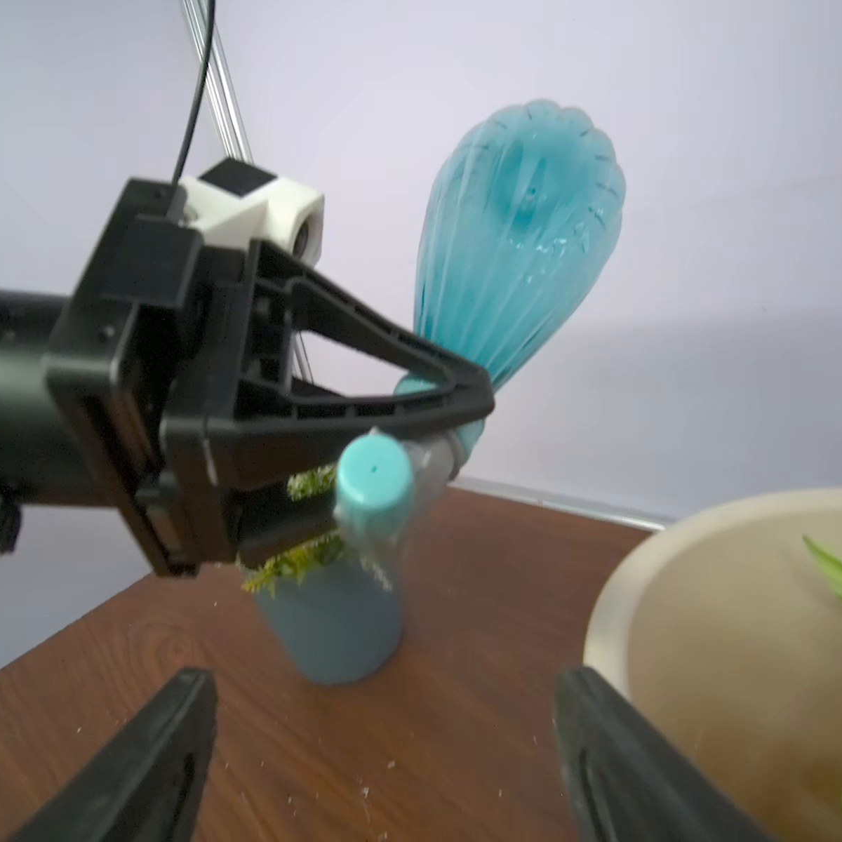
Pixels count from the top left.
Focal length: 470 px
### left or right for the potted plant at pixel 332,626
Left.

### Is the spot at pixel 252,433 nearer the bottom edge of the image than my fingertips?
No.

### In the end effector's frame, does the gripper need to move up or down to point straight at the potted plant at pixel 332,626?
Down.

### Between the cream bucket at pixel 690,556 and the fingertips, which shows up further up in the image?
The cream bucket at pixel 690,556.

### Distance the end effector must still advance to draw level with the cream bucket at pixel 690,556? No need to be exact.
10 centimeters.

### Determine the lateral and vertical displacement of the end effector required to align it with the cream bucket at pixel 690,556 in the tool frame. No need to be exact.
Right by 13 centimeters, then down by 5 centimeters.

